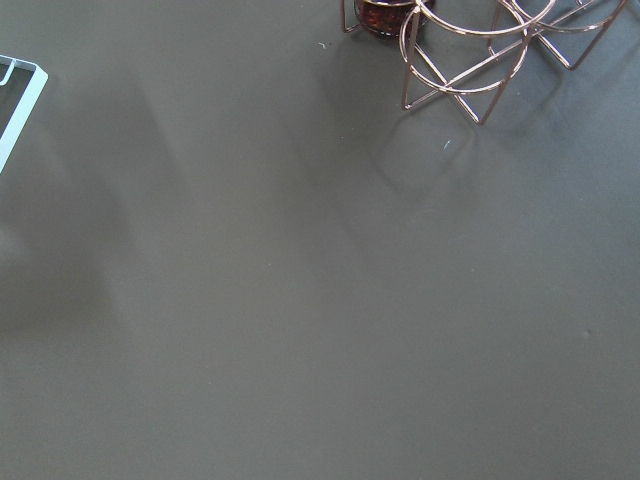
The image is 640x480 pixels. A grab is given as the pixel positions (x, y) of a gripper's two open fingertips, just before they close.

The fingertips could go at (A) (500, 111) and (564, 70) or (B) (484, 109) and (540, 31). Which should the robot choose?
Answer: B

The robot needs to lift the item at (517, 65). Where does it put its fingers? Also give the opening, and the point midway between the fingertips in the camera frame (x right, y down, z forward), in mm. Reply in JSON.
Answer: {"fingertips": [[493, 60], [532, 78]], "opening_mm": 29, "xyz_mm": [127, -114, 307]}

